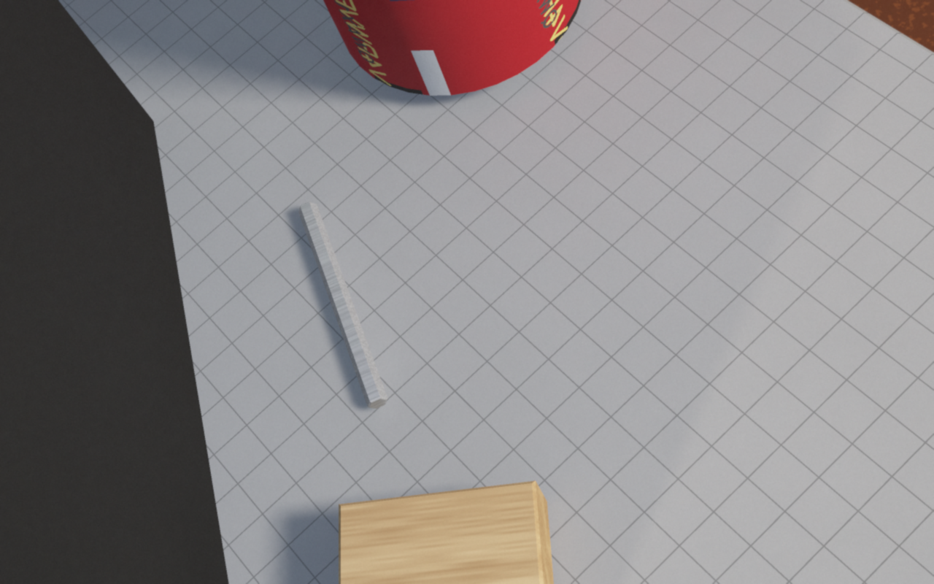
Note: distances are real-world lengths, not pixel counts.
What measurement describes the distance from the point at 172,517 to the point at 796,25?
19.7 cm

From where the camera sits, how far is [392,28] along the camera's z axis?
0.295 m

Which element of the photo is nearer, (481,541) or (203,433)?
(481,541)

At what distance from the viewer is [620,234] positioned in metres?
0.293

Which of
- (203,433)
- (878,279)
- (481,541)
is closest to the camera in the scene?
(481,541)

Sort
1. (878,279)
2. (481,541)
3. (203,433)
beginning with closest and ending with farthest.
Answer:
(481,541) < (878,279) < (203,433)

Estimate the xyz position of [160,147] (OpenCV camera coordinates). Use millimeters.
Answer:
(-87, -41, 339)

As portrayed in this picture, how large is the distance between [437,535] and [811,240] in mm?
112

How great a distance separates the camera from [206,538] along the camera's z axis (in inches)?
10.68

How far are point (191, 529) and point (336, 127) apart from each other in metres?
0.120

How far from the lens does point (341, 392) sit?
0.291 m

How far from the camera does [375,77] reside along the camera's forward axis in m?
0.324

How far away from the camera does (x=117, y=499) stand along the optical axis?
9.10 inches

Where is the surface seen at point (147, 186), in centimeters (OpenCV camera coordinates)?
(-8.5, -2.8, 31.7)

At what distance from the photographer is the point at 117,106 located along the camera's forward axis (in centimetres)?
31.6

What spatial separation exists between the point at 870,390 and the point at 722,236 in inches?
2.01

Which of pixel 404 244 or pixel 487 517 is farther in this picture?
pixel 404 244

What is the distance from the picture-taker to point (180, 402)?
285mm

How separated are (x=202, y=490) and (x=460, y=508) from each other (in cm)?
6.6

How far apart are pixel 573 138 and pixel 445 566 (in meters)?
0.119

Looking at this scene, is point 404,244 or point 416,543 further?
point 404,244

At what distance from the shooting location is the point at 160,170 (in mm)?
334

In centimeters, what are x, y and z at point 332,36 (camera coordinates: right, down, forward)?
(-3.9, -7.4, 34.4)
